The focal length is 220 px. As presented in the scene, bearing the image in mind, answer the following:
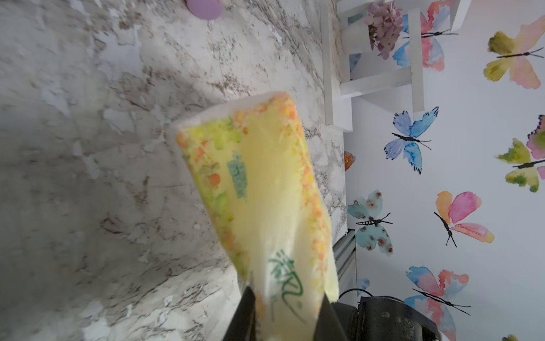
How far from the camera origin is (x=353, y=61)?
0.550 m

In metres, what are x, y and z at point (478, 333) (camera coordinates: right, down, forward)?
(0.427, 0.314, 0.433)

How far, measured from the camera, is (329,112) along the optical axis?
1.376ft

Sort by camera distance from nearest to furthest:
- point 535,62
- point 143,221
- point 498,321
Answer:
point 143,221
point 535,62
point 498,321

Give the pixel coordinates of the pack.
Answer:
(261,187)

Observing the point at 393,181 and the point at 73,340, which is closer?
the point at 73,340

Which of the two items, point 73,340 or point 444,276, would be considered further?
point 444,276

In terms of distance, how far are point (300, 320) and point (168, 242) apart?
0.378 ft

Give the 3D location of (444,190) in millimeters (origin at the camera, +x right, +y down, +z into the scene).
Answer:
(378, 40, 464)

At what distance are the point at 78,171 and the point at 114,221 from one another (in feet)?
0.101

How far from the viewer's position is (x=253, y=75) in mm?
238

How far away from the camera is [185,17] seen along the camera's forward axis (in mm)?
170

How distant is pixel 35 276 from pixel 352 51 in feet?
1.837

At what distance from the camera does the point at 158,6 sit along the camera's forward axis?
153mm

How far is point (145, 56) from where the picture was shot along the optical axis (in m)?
0.145

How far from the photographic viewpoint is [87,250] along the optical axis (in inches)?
4.65

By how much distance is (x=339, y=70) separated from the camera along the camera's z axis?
463 millimetres

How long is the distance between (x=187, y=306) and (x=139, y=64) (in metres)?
0.159
